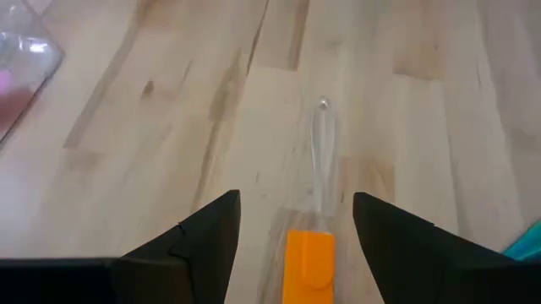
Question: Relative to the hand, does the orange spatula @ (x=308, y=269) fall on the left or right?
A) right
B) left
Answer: A

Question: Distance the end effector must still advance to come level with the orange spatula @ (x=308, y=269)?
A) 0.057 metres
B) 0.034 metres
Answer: A

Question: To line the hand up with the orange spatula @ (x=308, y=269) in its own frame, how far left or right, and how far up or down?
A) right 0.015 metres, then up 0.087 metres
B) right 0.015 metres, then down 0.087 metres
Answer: B

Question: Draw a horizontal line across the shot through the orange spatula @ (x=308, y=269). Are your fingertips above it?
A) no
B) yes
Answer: B

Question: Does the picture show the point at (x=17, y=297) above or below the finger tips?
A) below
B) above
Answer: A

